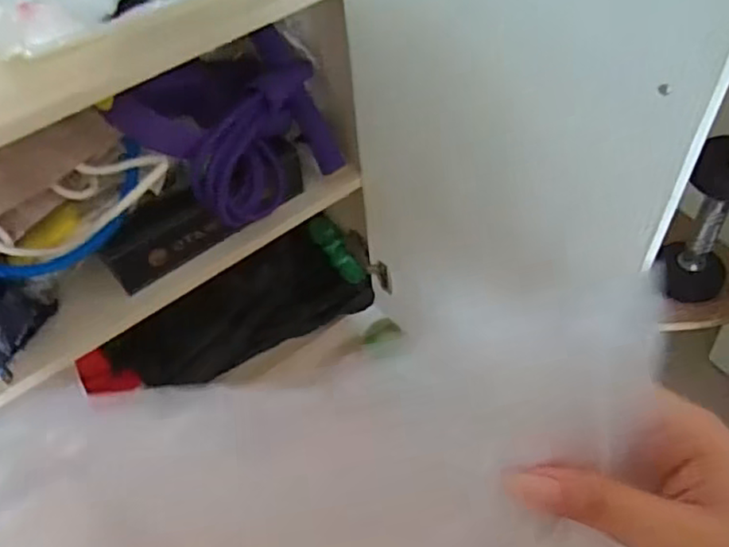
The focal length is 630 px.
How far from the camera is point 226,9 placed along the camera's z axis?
57.0 centimetres

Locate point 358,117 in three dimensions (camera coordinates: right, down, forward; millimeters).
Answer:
(-7, -179, 724)

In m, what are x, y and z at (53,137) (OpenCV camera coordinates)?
(-0.311, -0.136, 0.631)

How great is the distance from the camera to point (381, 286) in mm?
944

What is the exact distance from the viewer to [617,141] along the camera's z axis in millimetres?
468

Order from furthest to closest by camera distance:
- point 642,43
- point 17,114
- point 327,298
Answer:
point 327,298 → point 17,114 → point 642,43

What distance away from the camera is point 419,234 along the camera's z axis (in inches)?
29.65

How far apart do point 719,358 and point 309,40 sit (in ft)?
2.611

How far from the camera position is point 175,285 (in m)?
0.753

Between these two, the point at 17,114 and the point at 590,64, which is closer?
the point at 590,64

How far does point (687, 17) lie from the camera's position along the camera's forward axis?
378mm

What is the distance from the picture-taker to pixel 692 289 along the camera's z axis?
857mm

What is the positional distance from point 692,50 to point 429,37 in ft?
0.799

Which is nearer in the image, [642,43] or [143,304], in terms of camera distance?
[642,43]

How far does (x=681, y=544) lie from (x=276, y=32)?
2.150 ft

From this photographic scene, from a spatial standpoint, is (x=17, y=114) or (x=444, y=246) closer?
(x=17, y=114)

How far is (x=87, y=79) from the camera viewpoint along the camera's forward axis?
52.9 cm

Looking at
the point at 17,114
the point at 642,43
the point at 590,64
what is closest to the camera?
the point at 642,43

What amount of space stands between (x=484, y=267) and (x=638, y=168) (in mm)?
248

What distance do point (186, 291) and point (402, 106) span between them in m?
0.337

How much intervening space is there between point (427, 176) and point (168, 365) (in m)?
0.467

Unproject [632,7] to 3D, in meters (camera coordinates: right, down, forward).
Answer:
(0.171, -0.170, 0.404)

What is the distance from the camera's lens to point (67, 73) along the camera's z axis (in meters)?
0.526
